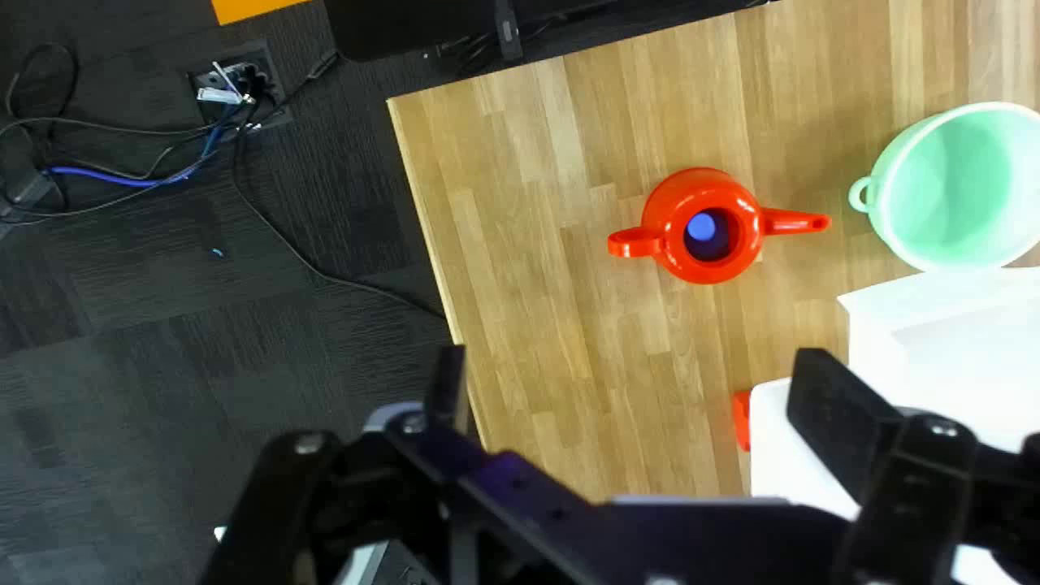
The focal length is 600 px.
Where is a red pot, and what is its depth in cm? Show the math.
Position in the image: (672, 224)
Edge pixels: (699, 283), (736, 181)
Size in the image = sqrt((736 - 699)**2 + (283 - 181)**2) = 109 px
Physical size ~ 9.9 cm
Depth = focal length * physical size / size in the image = 600 * 9.9 / 109 = 54.5 cm
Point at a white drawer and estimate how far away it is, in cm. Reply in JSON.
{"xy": [934, 296], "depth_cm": 36.1}
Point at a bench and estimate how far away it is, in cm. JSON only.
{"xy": [521, 244], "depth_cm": 64.3}
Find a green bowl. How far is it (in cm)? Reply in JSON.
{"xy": [959, 187], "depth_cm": 60.7}
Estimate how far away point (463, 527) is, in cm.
9.4
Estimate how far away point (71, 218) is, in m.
1.47
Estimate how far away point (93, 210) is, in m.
1.46
